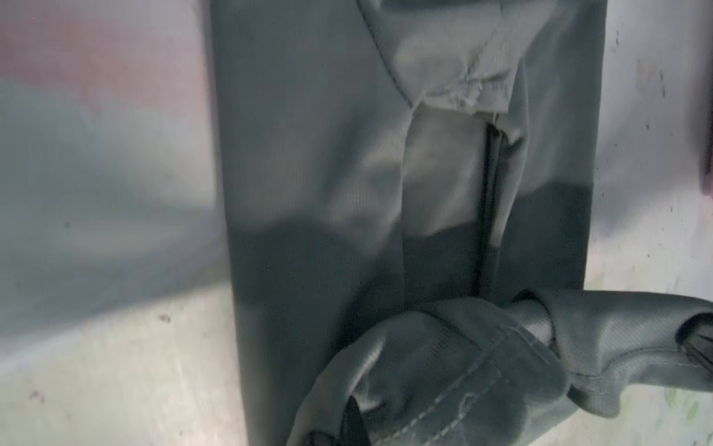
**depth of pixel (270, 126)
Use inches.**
4.7in

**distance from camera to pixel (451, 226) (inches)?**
6.5in

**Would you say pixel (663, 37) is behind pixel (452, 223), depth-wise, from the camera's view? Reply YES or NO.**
YES

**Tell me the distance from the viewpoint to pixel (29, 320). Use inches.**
3.7in

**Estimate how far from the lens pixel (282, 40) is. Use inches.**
4.6in

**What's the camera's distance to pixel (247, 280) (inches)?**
4.9in

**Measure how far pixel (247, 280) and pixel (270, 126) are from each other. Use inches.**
2.2in

